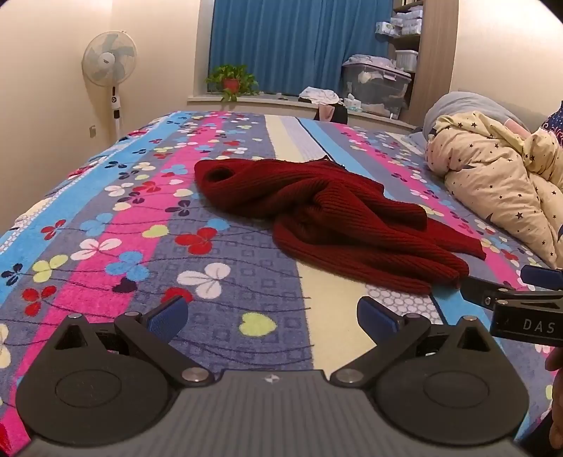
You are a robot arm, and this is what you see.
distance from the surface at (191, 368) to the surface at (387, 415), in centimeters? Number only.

5.0

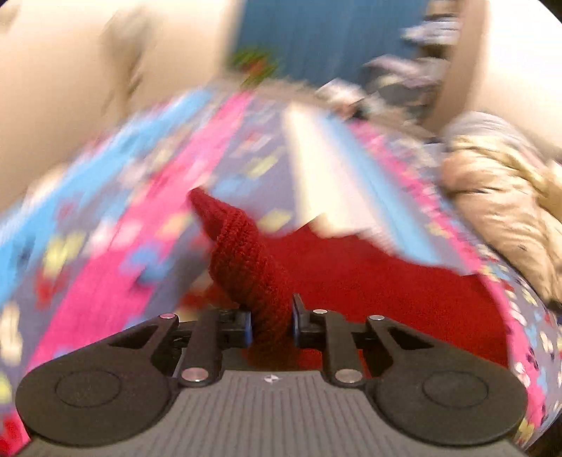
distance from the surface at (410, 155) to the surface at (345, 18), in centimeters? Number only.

178.1

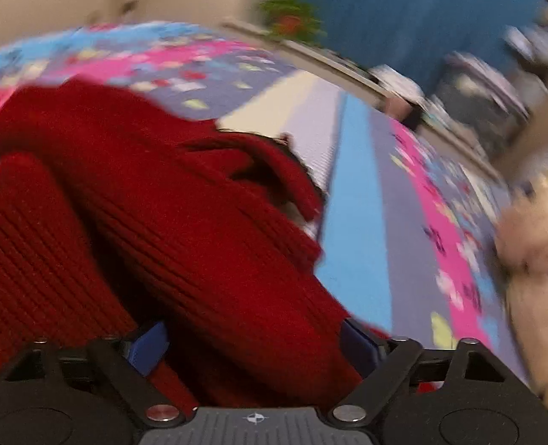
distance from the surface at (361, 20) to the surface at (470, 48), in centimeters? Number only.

83.7

